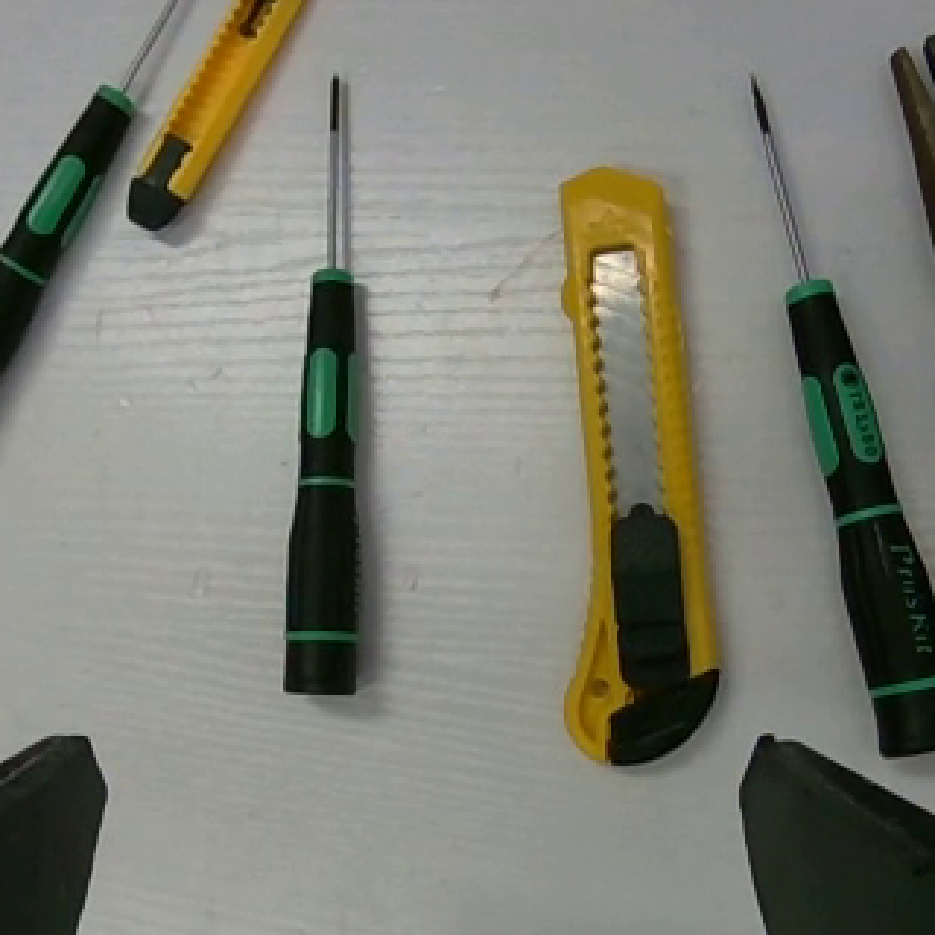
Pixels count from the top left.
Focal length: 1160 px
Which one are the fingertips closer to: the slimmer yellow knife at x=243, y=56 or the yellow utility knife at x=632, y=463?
yellow utility knife
